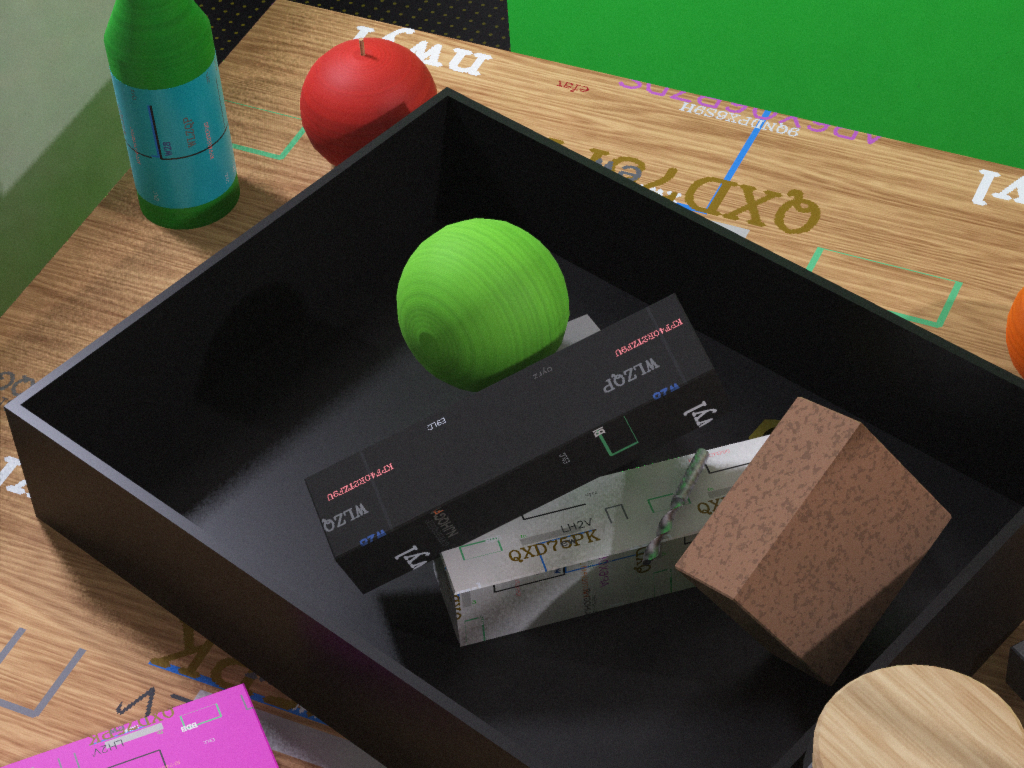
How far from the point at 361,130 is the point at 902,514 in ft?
1.313

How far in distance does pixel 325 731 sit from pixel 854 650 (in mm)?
233

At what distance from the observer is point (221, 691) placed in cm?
103.0

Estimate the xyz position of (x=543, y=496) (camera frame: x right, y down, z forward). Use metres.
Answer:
(0.014, 0.050, 1.061)

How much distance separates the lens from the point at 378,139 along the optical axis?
1.223 m

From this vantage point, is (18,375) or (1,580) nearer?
(1,580)

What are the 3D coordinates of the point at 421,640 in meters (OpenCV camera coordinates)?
(-0.041, 0.115, 1.079)

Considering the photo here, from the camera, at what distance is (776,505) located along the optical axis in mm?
1001

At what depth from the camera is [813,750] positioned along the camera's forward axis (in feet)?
2.916

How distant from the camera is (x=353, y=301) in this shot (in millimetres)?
1244

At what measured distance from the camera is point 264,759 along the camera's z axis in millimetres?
1003

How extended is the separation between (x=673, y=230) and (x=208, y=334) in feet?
0.770

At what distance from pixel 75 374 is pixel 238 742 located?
0.210m

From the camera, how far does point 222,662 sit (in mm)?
1080

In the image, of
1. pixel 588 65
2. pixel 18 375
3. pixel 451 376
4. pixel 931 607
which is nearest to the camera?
pixel 931 607

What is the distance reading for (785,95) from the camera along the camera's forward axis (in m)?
1.757

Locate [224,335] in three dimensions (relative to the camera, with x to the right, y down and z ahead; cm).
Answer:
(-14.3, -2.4, 119.2)

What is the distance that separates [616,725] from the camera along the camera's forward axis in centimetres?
103.9

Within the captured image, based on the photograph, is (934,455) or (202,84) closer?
(934,455)

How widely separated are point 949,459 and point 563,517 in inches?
7.62

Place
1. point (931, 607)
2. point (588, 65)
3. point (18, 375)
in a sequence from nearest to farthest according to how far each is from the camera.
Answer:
point (931, 607)
point (18, 375)
point (588, 65)

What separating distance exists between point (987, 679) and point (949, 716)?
161 millimetres
